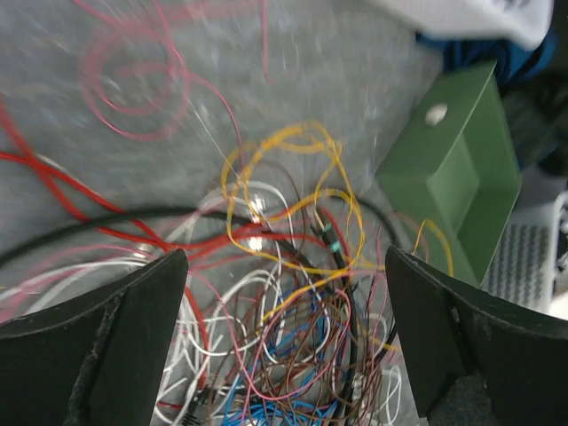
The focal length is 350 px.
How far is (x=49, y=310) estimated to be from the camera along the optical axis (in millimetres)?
84

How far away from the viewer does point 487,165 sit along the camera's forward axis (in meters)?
0.49

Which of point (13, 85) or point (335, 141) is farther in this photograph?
point (335, 141)

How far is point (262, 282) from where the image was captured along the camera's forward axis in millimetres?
274

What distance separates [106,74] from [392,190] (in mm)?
278

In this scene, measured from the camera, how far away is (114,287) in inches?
3.94

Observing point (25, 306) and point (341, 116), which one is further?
point (341, 116)

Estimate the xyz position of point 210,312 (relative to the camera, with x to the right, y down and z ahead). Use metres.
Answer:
(-0.056, 0.071, 0.249)

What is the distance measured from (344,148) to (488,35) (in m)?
0.19

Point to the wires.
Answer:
(284,292)

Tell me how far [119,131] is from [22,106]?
0.153 feet

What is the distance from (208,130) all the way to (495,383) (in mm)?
219

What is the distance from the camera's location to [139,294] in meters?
0.10

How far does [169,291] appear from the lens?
0.417ft

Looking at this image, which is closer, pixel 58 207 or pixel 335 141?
pixel 58 207

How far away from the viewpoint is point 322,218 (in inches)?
11.93

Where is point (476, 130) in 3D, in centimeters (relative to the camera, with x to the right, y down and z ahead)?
(24.9, -11.2, 46.0)

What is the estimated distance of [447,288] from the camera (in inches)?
3.80
